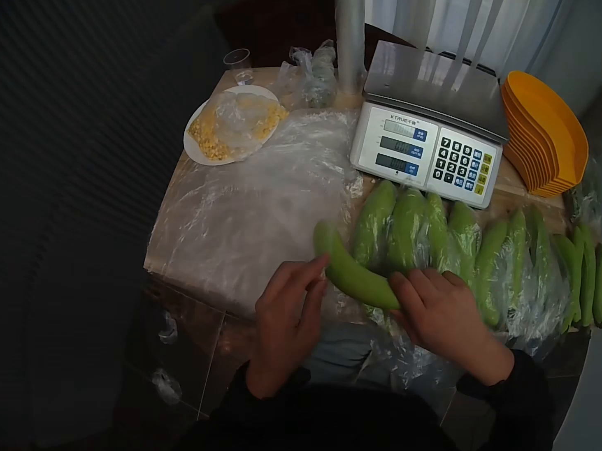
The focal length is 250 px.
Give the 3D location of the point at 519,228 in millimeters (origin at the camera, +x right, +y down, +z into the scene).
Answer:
(411, 4, 346)

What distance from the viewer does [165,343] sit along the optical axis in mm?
1143

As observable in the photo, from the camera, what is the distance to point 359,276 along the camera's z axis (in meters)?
0.312

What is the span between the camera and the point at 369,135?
16.50 inches

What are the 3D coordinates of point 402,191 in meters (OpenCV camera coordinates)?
(0.174, -0.059, 0.410)

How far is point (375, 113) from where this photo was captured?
1.329 feet

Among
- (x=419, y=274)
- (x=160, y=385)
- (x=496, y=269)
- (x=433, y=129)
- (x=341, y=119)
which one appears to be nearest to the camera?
(x=419, y=274)

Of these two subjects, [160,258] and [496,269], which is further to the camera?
[160,258]

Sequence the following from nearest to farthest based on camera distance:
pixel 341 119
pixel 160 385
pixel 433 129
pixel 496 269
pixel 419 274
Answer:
pixel 419 274 < pixel 496 269 < pixel 433 129 < pixel 341 119 < pixel 160 385

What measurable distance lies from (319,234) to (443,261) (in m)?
0.200

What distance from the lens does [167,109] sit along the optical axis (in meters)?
1.114

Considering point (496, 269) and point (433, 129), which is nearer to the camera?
point (496, 269)

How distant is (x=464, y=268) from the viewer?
1.120 feet

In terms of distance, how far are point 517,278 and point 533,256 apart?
0.268 ft

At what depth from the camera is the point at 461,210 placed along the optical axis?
0.371 meters

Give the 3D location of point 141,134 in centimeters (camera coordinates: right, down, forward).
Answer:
(-79.9, -45.2, 101.9)

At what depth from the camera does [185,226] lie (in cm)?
48.4

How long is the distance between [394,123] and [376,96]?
0.058 meters

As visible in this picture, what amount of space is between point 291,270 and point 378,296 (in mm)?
126

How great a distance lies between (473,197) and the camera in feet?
1.248

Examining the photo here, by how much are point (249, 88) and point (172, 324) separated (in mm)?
1168

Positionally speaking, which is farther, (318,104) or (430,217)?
(318,104)

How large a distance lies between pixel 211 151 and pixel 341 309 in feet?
1.334
